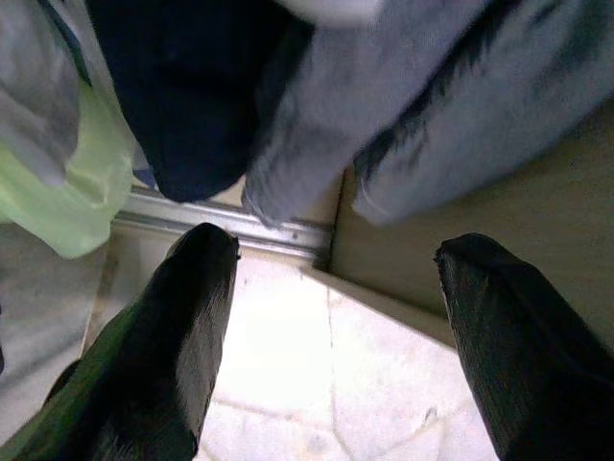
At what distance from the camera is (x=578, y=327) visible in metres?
0.063

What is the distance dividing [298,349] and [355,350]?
10.4 centimetres

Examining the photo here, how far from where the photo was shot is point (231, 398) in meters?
0.687

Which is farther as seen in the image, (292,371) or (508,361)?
(292,371)

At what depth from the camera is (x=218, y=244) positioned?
3.60 inches

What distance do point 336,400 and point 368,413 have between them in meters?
0.070

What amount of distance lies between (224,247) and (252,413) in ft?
2.267

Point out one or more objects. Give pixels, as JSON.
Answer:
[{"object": "dark navy garment", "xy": [201, 107]}]

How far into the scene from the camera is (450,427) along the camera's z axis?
75.2 centimetres

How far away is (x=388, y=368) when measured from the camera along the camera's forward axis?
2.376 ft

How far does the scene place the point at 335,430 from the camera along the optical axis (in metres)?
0.721

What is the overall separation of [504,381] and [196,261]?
6.3 cm

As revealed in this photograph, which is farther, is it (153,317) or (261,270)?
(261,270)

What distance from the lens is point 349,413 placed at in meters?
0.722

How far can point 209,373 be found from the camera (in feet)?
0.267

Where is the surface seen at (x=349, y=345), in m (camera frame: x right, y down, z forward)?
(0.078, 0.218, 0.710)

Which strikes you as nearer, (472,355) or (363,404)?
(472,355)

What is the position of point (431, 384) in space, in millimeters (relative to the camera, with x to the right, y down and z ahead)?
(237, 303, 741)
